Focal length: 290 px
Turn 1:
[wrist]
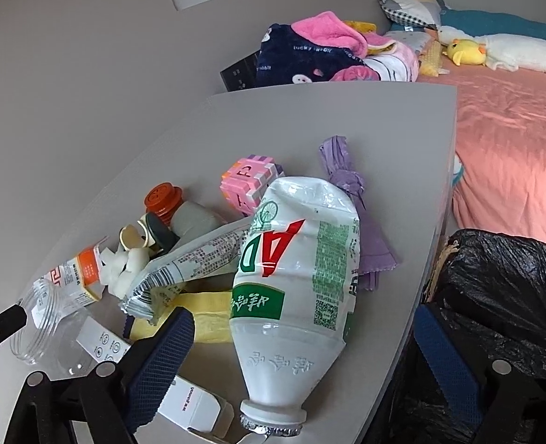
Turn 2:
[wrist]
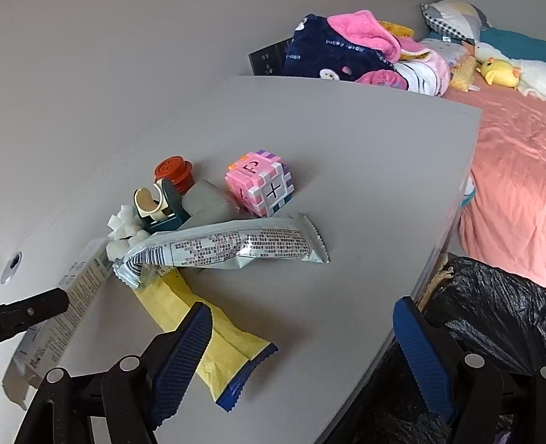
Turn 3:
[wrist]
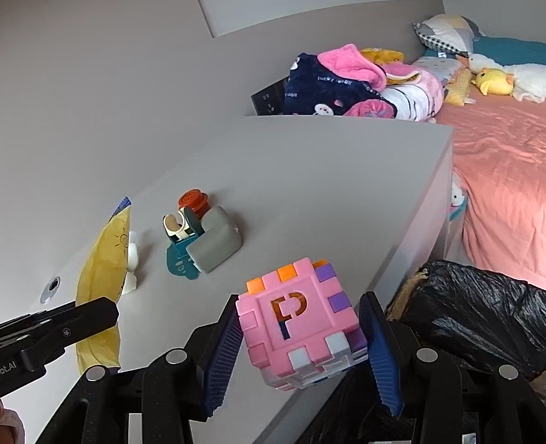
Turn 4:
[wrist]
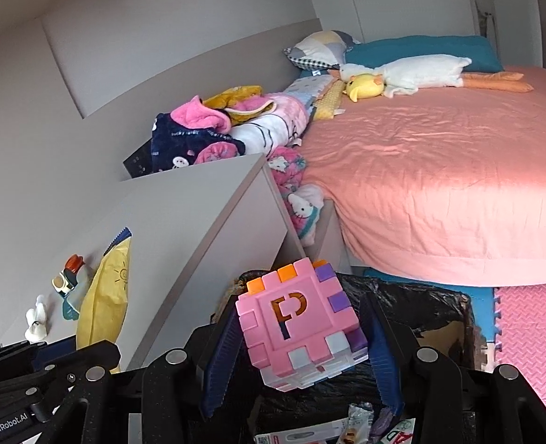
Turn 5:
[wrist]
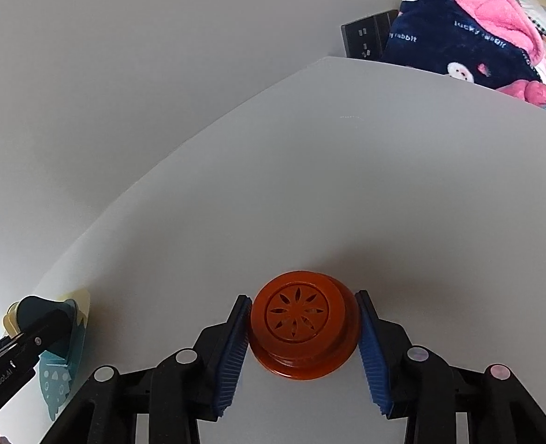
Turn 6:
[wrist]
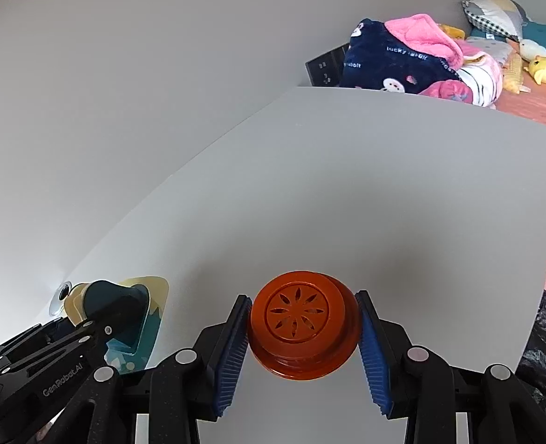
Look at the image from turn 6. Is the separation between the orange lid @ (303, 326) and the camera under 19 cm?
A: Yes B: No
A: Yes
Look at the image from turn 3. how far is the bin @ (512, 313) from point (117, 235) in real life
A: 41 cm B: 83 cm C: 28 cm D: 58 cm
A: 41 cm
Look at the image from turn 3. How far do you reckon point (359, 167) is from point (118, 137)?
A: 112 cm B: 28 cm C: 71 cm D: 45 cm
D: 45 cm
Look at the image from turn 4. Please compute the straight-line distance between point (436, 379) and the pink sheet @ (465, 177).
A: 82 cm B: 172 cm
A: 82 cm
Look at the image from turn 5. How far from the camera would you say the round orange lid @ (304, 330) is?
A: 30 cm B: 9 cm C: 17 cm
B: 9 cm
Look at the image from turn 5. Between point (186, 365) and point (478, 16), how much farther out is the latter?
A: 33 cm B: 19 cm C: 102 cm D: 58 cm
B: 19 cm
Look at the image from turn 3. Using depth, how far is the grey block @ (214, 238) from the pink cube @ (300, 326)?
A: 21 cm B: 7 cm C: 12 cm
A: 21 cm
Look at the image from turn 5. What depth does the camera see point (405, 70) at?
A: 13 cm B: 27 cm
B: 27 cm
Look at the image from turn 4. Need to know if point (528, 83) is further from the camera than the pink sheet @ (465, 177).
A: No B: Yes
B: Yes
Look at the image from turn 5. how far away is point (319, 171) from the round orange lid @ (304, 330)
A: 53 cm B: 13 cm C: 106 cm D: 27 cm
B: 13 cm
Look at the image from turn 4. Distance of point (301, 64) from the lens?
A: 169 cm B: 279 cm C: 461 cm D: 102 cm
A: 169 cm
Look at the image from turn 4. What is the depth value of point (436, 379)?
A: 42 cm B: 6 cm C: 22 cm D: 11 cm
B: 6 cm
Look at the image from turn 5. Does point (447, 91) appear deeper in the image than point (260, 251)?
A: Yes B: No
A: Yes
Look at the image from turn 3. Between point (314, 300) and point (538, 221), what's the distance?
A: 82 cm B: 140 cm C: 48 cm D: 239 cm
A: 82 cm
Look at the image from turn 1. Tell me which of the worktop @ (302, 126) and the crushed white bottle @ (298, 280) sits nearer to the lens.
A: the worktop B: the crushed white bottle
B: the crushed white bottle
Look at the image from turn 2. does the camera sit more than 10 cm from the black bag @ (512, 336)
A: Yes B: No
A: Yes
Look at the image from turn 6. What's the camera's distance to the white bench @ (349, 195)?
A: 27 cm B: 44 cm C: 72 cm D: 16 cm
A: 27 cm
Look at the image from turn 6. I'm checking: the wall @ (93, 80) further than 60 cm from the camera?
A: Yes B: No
B: No
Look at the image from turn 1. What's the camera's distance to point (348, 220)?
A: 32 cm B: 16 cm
B: 16 cm
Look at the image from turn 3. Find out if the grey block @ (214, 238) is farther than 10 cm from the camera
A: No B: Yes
B: Yes
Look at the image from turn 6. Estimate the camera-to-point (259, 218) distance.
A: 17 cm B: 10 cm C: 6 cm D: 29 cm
D: 29 cm
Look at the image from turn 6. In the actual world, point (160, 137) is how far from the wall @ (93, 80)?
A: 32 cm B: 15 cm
B: 15 cm
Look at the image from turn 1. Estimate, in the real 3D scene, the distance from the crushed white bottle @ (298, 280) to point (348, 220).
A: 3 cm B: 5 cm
B: 5 cm
